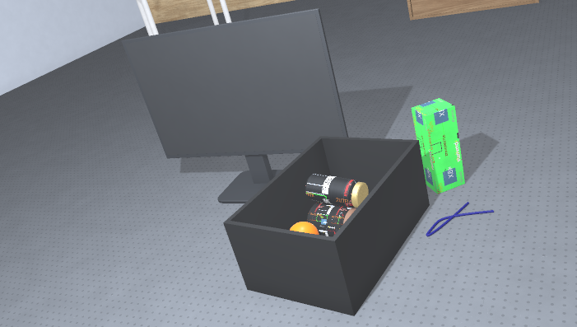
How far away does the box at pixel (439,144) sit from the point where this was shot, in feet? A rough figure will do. ~4 ft
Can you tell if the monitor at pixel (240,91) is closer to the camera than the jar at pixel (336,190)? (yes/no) No
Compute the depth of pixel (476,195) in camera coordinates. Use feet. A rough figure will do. ~4 ft
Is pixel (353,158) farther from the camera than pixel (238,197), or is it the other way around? Pixel (238,197)
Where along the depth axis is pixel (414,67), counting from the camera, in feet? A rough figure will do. ~7 ft
